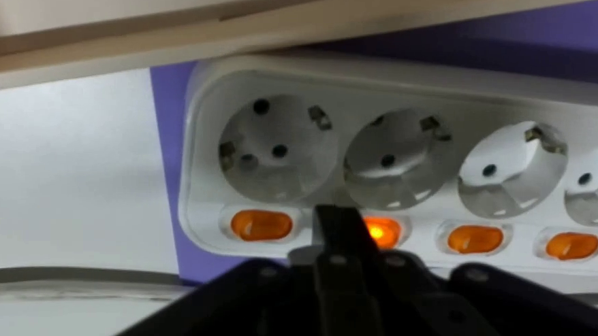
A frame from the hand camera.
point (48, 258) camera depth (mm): 212
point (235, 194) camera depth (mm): 165
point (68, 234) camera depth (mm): 208
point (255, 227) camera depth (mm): 173
